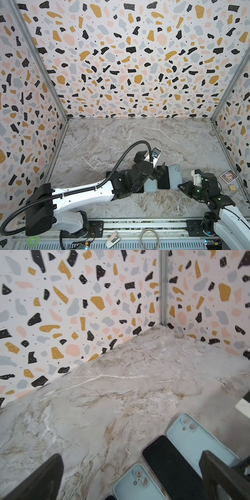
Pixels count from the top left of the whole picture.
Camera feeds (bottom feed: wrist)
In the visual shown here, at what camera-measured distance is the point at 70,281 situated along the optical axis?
497 millimetres

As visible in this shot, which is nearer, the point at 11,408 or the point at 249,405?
the point at 249,405

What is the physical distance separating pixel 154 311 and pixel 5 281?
59.0 cm

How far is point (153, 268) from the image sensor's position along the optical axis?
63.7 centimetres

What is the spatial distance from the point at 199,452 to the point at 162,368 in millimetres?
277

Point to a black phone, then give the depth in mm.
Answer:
(169, 464), 293 mm

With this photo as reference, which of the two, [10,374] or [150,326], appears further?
[150,326]

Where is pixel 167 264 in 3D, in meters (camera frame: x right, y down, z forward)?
(0.190, -0.457, 0.639)

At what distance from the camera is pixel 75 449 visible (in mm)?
357

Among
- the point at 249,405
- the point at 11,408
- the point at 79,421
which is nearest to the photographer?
the point at 249,405

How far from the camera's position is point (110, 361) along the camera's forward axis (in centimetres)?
60.0

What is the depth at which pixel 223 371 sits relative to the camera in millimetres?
446

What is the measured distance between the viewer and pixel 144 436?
34.7 centimetres

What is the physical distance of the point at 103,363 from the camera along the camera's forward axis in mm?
597

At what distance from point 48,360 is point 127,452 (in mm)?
449

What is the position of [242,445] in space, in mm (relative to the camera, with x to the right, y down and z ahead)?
(258, 146, 290)

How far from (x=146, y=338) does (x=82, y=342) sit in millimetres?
292

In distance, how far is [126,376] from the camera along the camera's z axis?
51.3 cm
